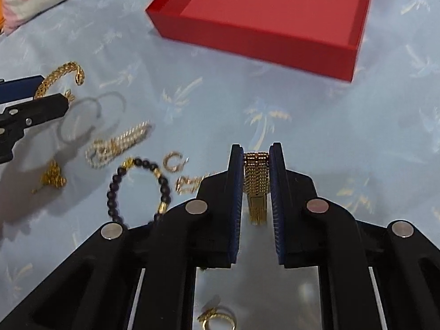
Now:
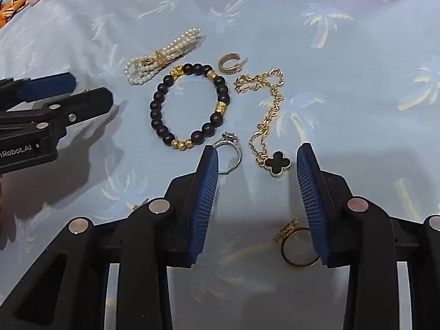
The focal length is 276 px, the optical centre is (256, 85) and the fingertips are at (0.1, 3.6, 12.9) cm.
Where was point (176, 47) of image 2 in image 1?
[128, 140]
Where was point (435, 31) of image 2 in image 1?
[375, 134]
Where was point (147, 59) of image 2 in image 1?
[104, 147]
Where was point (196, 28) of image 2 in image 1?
[146, 121]
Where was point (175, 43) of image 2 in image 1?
[127, 136]
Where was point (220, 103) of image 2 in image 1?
[162, 204]
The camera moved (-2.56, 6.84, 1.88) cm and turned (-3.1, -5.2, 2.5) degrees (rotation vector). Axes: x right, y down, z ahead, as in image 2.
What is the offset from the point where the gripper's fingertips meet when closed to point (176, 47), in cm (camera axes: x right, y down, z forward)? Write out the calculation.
Same point in image 1: (128, 140)
Lens distortion: too large to triangulate
Depth by eye ≈ 20.9 cm
Right of the camera ≈ -6.3 cm
Down from the camera ≈ -3.0 cm
From the fingertips = (right, down, depth) − fingertips = (-6.3, -3.0, 20.9) − (0.1, 3.6, 12.9) = (-6.4, -6.6, 8.0) cm
If I closed now, would that point be between the fingertips? no
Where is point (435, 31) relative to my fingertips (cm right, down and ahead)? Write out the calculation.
Same point in image 1: (375, 134)
Lens distortion: too large to triangulate
Depth by eye ≈ 18.4 cm
Right of the camera ≈ 14.3 cm
Down from the camera ≈ -4.3 cm
From the fingertips = (right, down, depth) − fingertips = (14.3, -4.3, 18.4) − (0.1, 3.6, 12.9) = (14.2, -7.9, 5.5) cm
If I closed now, would that point be between the fingertips? no
